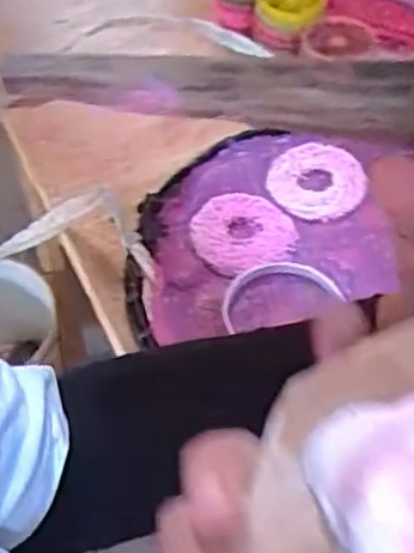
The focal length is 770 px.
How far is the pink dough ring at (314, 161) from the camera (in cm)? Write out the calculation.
Endpoints: (265, 181), (367, 181)
True size: about 8.4 cm
Apparent size = 367 - 265 = 102 px
Distance from the camera = focal length * true size / apparent size = 770 * 8.4 / 102 = 63.4 cm
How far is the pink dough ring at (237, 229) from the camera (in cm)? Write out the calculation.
Endpoints: (188, 235), (299, 235)
True size: about 8.7 cm
Apparent size = 299 - 188 = 111 px
Distance from the camera = focal length * true size / apparent size = 770 * 8.7 / 111 = 60.4 cm
